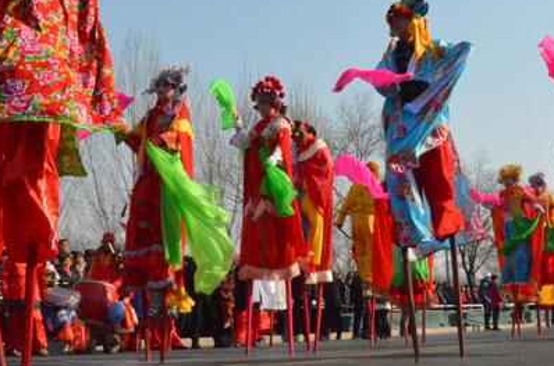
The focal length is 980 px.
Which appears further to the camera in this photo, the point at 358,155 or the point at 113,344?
the point at 358,155

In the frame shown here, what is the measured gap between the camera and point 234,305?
15.9m

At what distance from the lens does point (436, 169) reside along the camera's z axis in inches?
282

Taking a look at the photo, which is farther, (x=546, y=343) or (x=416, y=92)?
(x=546, y=343)

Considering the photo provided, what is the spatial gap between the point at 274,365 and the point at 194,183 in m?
2.61

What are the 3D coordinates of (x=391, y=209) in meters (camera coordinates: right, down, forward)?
(0.86, 0.20, 7.26)

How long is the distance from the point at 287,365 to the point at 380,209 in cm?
769

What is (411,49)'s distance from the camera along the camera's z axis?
23.7 feet

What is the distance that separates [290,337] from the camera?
8991 mm

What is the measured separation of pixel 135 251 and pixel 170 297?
1.17 metres

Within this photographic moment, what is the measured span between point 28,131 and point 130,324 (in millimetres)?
8199

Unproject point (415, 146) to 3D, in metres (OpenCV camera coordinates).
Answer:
(1.00, -0.26, 6.97)

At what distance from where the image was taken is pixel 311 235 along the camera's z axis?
37.1 ft

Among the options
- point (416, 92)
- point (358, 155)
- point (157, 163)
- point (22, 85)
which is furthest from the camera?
point (358, 155)

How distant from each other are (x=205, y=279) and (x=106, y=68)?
4.11 m

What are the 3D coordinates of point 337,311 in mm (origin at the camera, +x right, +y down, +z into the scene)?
(1174, 2447, 18937)

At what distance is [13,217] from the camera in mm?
4478

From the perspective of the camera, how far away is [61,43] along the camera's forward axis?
4.53 m

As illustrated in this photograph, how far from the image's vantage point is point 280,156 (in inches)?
363

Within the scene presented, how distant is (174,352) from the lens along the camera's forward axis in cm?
1228

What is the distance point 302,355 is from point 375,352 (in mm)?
617

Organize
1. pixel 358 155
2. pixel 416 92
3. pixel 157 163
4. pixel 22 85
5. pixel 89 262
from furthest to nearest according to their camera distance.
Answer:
pixel 358 155
pixel 89 262
pixel 157 163
pixel 416 92
pixel 22 85

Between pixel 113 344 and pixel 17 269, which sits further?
pixel 113 344
